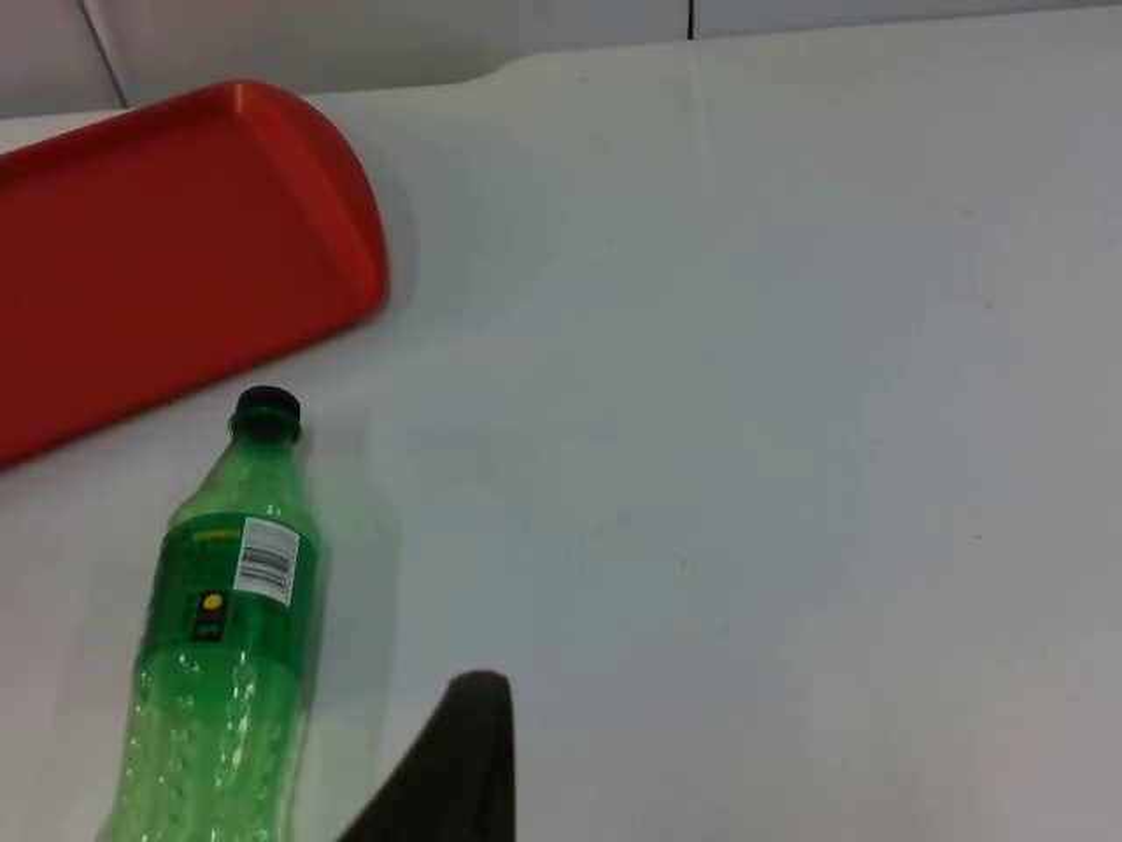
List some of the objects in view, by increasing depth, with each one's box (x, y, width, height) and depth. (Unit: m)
green plastic bottle: [98, 386, 221, 456]; 0.378 m
red tray: [0, 82, 387, 383]; 0.620 m

